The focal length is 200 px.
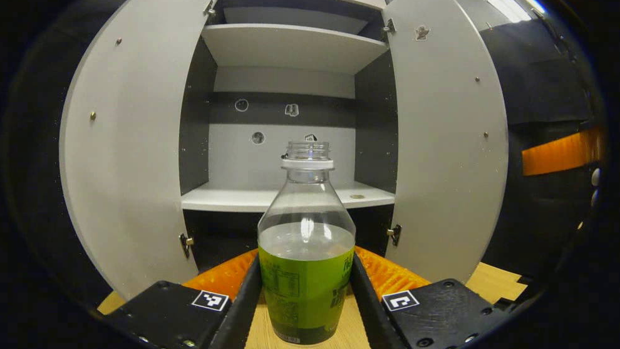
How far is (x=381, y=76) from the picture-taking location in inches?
17.66

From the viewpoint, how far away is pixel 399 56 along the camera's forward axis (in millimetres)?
351

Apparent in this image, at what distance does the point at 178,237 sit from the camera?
0.280 m

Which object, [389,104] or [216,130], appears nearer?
[389,104]

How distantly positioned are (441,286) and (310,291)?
72 millimetres

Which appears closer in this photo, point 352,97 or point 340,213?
point 340,213

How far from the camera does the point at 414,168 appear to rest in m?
0.355

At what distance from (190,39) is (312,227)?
1.336 ft

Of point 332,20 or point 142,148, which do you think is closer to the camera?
point 142,148

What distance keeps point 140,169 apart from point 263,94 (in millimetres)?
459

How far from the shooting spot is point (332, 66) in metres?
0.543

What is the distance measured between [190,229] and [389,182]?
0.462 metres

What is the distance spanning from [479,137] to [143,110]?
0.452m

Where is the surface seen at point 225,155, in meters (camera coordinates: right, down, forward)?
(-0.252, -0.062, 0.554)

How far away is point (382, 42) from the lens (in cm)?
38.4

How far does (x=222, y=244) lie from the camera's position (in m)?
0.492

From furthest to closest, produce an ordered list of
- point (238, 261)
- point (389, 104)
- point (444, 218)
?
point (389, 104), point (444, 218), point (238, 261)

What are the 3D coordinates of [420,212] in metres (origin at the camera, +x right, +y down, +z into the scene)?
(0.208, 0.086, 0.333)

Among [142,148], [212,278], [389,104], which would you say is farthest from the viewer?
[389,104]

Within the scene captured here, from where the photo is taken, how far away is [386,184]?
0.471m

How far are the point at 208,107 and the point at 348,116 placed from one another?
17.27 inches

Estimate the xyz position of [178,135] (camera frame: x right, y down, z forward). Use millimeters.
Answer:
(-237, -76, 298)

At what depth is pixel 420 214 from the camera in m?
0.333
